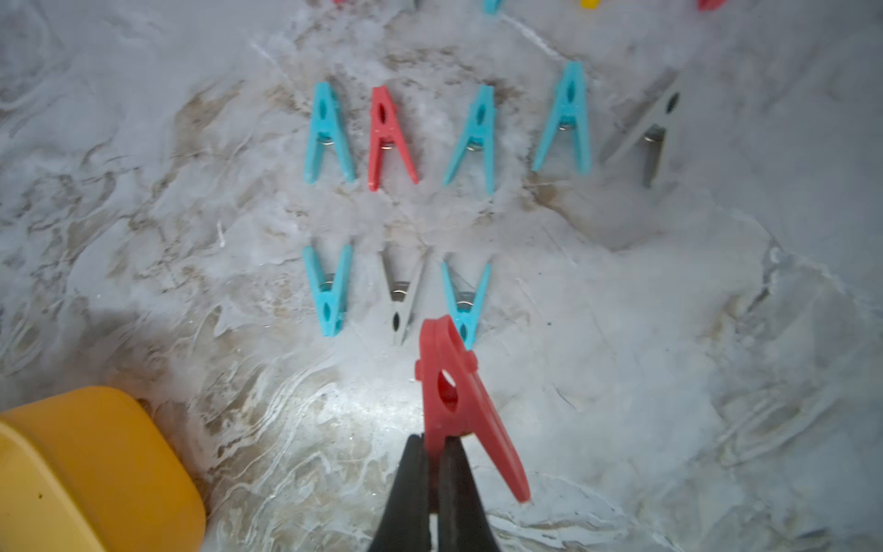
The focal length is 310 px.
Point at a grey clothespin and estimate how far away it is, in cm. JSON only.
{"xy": [657, 129], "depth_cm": 17.0}
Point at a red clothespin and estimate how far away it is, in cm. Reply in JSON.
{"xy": [449, 422], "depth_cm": 8.4}
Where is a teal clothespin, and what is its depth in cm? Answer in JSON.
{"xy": [568, 116], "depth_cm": 17.1}
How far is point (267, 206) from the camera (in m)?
0.21
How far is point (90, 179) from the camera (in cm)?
22.0
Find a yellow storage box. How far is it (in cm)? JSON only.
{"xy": [96, 485], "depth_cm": 17.7}
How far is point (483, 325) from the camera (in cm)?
19.8
